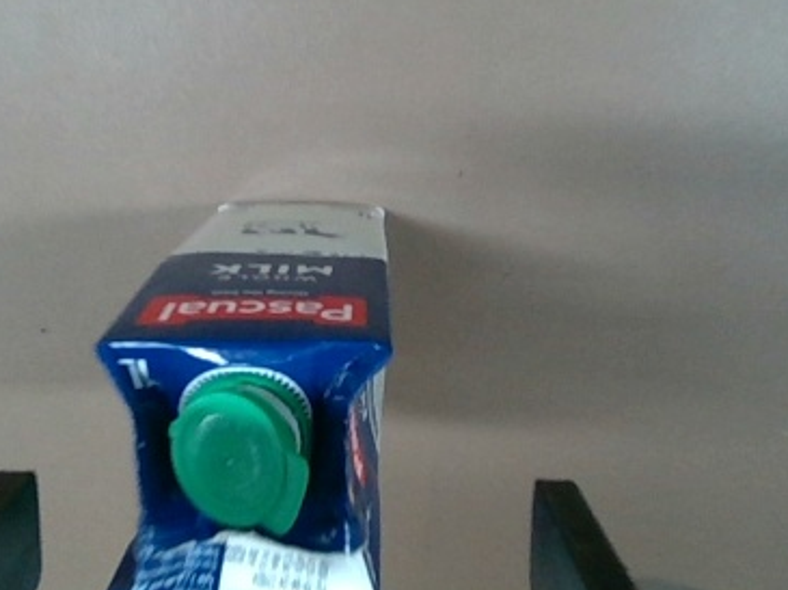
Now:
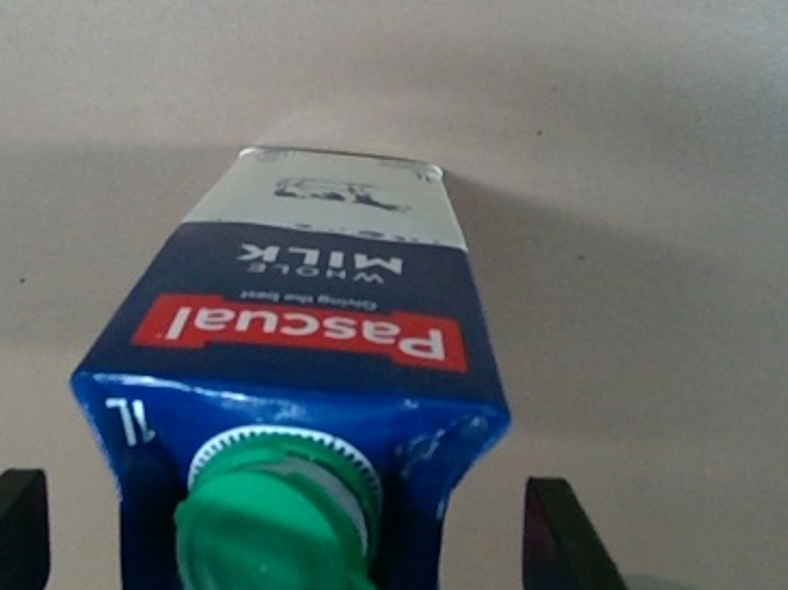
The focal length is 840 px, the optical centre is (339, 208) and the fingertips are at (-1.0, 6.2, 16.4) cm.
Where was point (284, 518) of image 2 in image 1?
[241, 420]
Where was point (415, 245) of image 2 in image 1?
[345, 257]
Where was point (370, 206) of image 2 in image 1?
[315, 235]
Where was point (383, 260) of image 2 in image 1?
[318, 267]
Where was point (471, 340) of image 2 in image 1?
[373, 309]
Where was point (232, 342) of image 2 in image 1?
[204, 319]
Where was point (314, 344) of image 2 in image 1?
[261, 317]
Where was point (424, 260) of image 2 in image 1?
[349, 266]
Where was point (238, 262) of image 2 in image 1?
[210, 275]
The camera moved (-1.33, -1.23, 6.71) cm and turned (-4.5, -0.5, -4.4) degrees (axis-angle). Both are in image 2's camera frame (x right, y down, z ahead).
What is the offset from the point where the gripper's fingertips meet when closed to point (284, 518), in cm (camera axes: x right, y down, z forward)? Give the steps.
Match in image 1: (241, 420)
Lens distortion: small
With the camera's turn undone = (241, 420) rotated by (4.5, 0.5, 4.4) degrees = (237, 343)
Disparity in y = 343 - 518 = -175 px
Pixels from centre = 343 - 208 = 135 px
Depth = (focal length * move down - pixels from centre * move ahead) / disparity = (840 * (-1.23) - 135 * 6.71) / (-175) = (-1033.2 - 905.85) / (-175) = -1939.05 / (-175) = 11.1 cm
Right of the camera = (x - centre x) * depth / focal length = (284 - 339) * 11.1 / 840 = -0.7 cm
Down from the camera = (y - centre y) * depth / focal length = (518 - 208) * 11.1 / 840 = 4.1 cm
From the fingertips = (right, down, depth) - fingertips = (-0.7, 4.1, 11.1) - (-1.0, 6.2, 16.4) = (0.3, -2.1, -5.3) cm
Between the fingers? no
